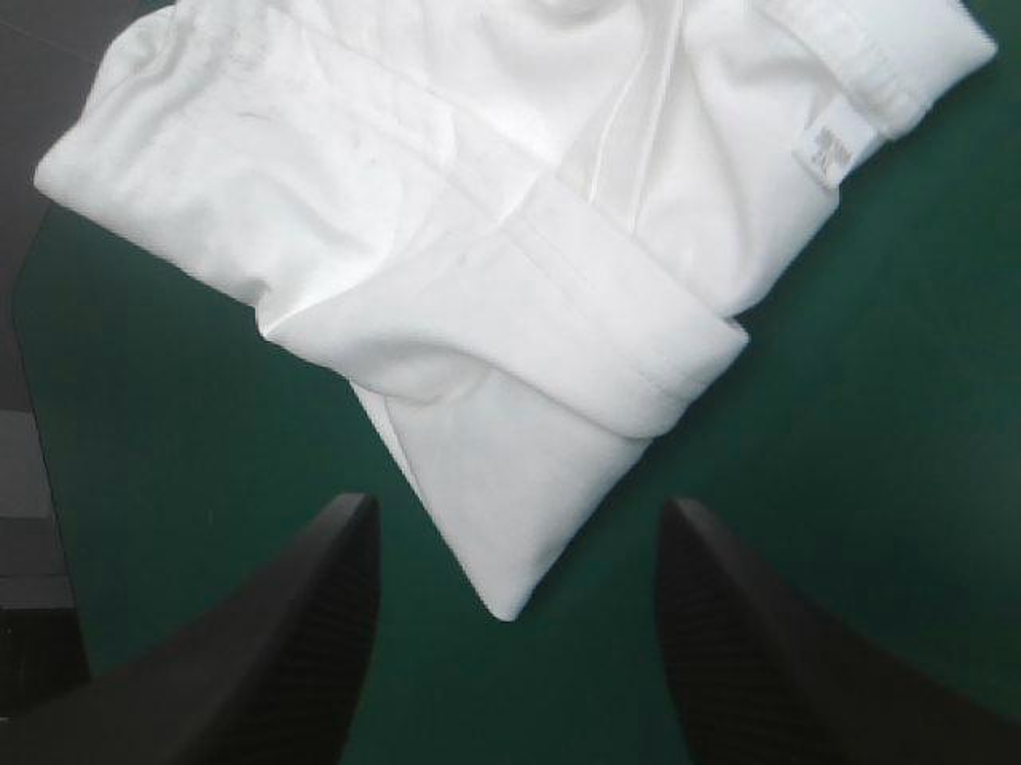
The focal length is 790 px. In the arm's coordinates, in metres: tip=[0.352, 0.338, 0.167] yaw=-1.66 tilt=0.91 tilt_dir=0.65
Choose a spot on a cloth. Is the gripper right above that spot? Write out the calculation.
Cloth: at (504, 211)
Going straight down, the gripper lands at: (743, 559)
Gap right in the picture ≈ -0.058 m
Gap up in the picture ≈ 0.097 m
Picture right, in the arm's axes = (cos(yaw), sin(yaw)) = (cos(-1.66), sin(-1.66)) = (-0.089, -0.996)
Picture up, in the arm's axes = (-sin(yaw), cos(yaw)) = (0.996, -0.089)
Move = gap right × picture right + gap up × picture up = -0.058 × (-0.089, -0.996) + 0.097 × (0.996, -0.089) = (0.102, 0.049) m
Goal = tip + move = (0.352, 0.338) + (0.102, 0.049) = (0.454, 0.387) m
Length of the move = √(0.102² + 0.049²) = 0.113 m
Lined up (within 0.02 m)? 0.113 ≥ 0.02, so no
